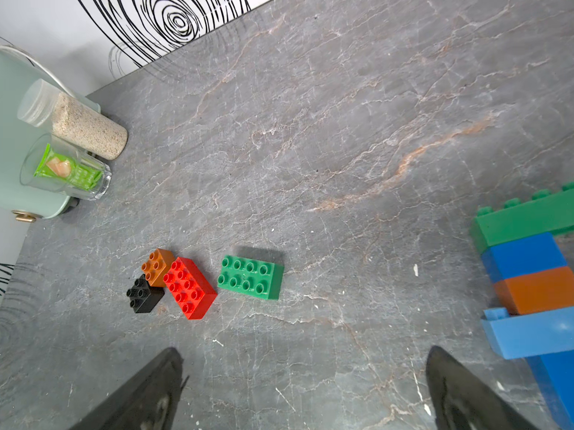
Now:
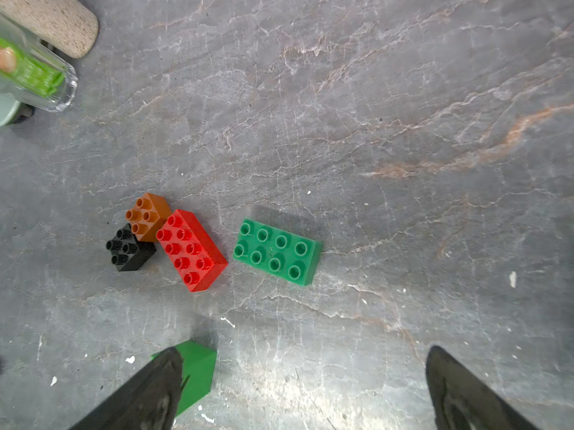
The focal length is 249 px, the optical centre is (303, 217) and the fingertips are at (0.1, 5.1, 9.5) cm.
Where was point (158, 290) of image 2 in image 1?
[165, 326]
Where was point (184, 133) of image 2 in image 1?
[185, 201]
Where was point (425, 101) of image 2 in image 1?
[344, 154]
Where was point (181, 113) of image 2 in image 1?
[183, 187]
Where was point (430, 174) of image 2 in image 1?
[352, 203]
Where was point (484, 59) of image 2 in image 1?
[378, 121]
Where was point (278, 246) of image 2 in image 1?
[248, 271]
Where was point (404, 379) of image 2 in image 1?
[349, 365]
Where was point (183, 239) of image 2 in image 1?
[182, 278]
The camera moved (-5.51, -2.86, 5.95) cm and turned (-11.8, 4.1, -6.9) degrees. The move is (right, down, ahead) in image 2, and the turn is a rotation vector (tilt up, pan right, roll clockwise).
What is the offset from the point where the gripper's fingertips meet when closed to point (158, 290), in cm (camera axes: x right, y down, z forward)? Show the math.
Match in image 1: (165, 326)
Lens distortion: small, but non-square pixels can throw off triangulation
Estimated depth ≈ 24.2 cm
Right of the camera ≈ -14.1 cm
Down from the camera ≈ 6.6 cm
Offset = (right, down, depth) − fingertips = (-14.1, 6.6, 24.2) − (0.1, 5.1, 9.5) = (-14.2, 1.5, 14.7) cm
Would the fingertips close on that exact spot? no
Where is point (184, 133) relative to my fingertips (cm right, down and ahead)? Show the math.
Match in image 1: (185, 201)
Lens distortion: small
Without the rotation = (185, 201) rotated by (11.8, -4.1, 6.9) degrees = (163, 130)
Parallax in x = 163 − 184 = -21 px
Pixels from centre = 163 − 303 = -140 px
Depth = (focal length × move right − pixels from centre × move ahead) / parallax = (249 × (-5.51) − (-140) × 5.95) / (-21) = (-1371.99 − (-833)) / (-21) = -538.99 / (-21) = 25.7 cm
Right of the camera ≈ -12.3 cm
Down from the camera ≈ -8.0 cm
Offset = (right, down, depth) − fingertips = (-12.3, -8.0, 25.7) − (0.1, 5.1, 9.5) = (-12.4, -13.1, 16.2) cm
Would the fingertips close on that exact spot? no
